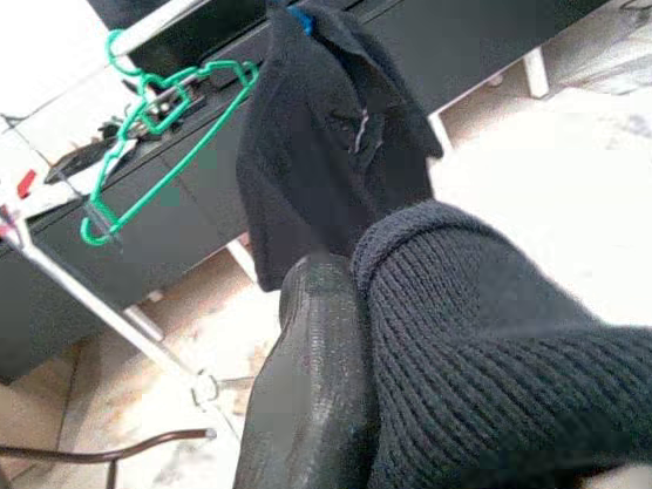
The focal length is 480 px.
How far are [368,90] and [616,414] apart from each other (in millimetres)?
640

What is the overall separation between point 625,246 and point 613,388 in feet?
3.70

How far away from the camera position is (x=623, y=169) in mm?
1181

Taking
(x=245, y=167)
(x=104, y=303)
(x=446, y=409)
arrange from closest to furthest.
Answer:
(x=446, y=409) → (x=245, y=167) → (x=104, y=303)

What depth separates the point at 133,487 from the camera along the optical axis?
1.14 meters

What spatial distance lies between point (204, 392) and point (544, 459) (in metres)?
0.86

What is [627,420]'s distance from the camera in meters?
0.06

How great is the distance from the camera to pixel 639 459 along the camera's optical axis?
6.5cm

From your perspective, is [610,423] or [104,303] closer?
[610,423]

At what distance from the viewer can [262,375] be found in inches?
3.13

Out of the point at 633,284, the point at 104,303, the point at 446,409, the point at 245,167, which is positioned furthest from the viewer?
the point at 633,284

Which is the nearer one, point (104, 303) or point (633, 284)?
point (104, 303)

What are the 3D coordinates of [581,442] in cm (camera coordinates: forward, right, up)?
(6.5, 3.6, -2.8)

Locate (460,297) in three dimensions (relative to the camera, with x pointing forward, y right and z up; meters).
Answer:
(0.068, 0.019, -0.008)

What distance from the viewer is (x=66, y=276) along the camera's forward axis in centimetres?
69.5

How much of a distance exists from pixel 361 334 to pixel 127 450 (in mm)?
1230

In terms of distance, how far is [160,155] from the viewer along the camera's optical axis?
1.19 m

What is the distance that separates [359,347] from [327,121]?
580mm

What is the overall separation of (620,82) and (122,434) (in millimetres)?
1801

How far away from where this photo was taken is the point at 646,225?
1.03 metres

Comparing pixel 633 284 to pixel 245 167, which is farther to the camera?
pixel 633 284

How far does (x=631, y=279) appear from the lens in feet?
3.14

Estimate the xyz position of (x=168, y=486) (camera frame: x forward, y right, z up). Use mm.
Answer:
(1090, -363, -556)
